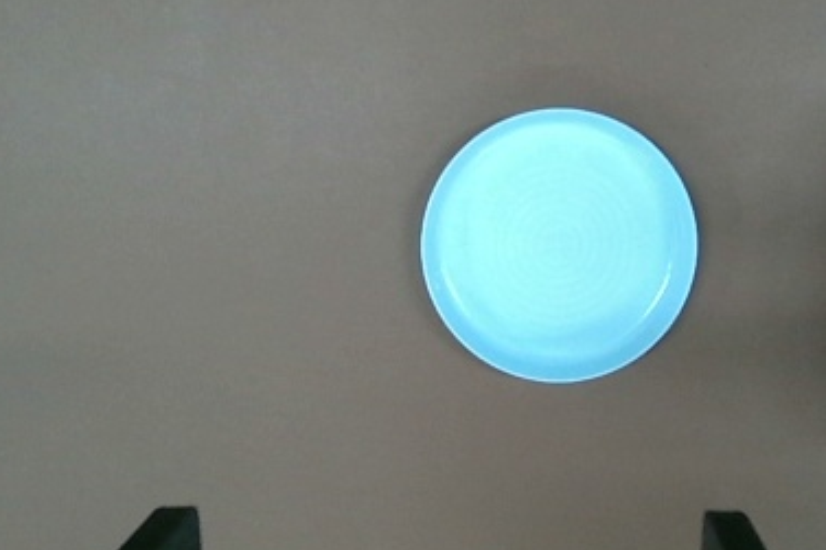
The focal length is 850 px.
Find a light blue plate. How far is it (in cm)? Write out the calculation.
Position in the image: (557, 239)
Edge pixels: (421, 246), (695, 246)
Apparent size = 695 - 421 = 274 px
Actual size ~ 18.6 cm
Distance = focal length * actual size / apparent size = 850 * 18.6 / 274 = 57.7 cm
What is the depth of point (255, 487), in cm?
61.5
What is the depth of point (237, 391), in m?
0.61
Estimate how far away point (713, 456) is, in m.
0.61
